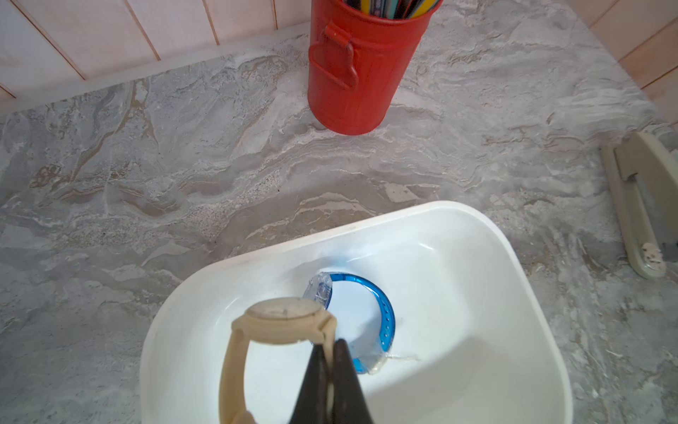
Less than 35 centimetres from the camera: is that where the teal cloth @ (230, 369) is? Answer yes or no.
This photo doesn't show any teal cloth.
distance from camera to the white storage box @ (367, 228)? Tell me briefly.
That's 16.0 centimetres.
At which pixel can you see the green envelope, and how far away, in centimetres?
This photo doesn't show any green envelope.
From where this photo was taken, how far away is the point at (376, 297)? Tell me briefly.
The point at (376, 297) sits about 19.2 centimetres away.
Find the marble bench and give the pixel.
(183, 164)
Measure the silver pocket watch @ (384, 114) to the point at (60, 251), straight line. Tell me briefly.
The camera can't see the silver pocket watch from here.
